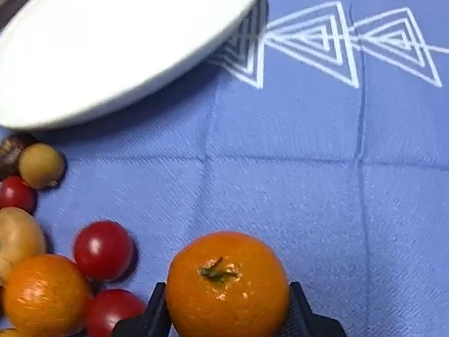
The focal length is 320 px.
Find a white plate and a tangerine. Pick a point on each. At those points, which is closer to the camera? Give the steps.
White plate: at (134, 16), depth ≈ 22.7 cm
Tangerine: at (227, 291), depth ≈ 9.6 cm
Comparison: 9.6 < 22.7
Closer: tangerine
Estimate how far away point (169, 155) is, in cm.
17.8
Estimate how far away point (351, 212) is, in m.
0.149
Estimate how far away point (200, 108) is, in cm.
18.5
